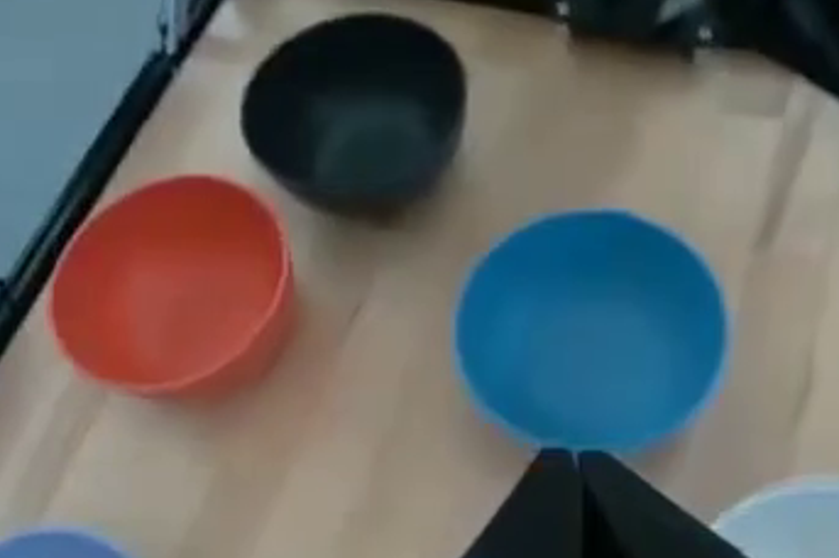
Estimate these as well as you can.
Compared with 35 centimetres, is the black bowl at <355, 94> narrower? Reply YES or NO.
YES.

left or right: which way does the black bowl at <355, 94> go to reach the red-orange bowl at <172, 292>?
Left.

Compared with the black bowl at <355, 94>, is the blue bowl at <590, 312> on the right or the left in the picture?
Right.

For moving the black bowl at <355, 94> to the blue bowl at <590, 312>, state the direction in the image: up or down.
Down.

On the screen, which way vertically is the black bowl at <355, 94> from the red-orange bowl at <172, 292>? Up or down?
Up.

